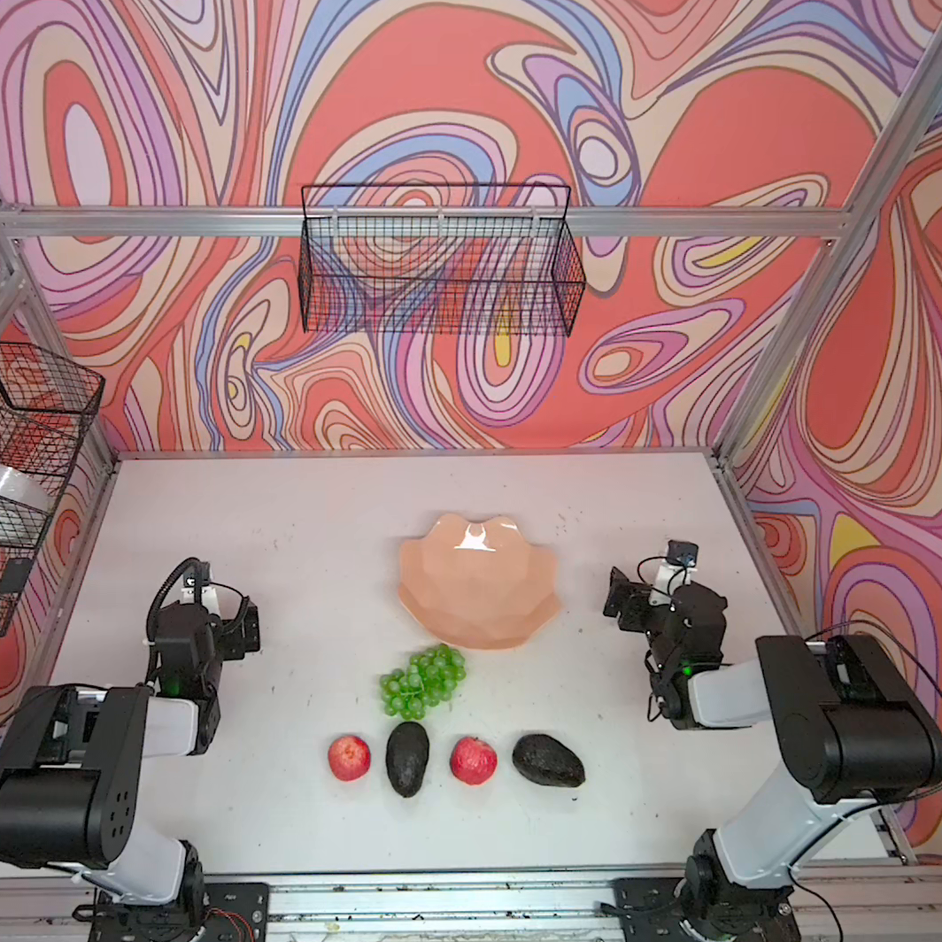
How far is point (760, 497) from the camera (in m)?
1.20
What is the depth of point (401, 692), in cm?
89.1
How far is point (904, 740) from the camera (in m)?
0.49
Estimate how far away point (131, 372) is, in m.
1.14
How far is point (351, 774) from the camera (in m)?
0.82
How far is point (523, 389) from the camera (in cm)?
118.5
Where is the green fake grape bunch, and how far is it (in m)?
(431, 675), 0.891 m
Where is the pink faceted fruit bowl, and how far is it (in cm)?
(482, 584), 104.0 cm
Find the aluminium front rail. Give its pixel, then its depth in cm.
(306, 919), 75.9 cm
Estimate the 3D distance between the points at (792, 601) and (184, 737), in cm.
98.8
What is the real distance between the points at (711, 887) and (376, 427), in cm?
87.3
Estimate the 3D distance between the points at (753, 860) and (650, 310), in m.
0.80
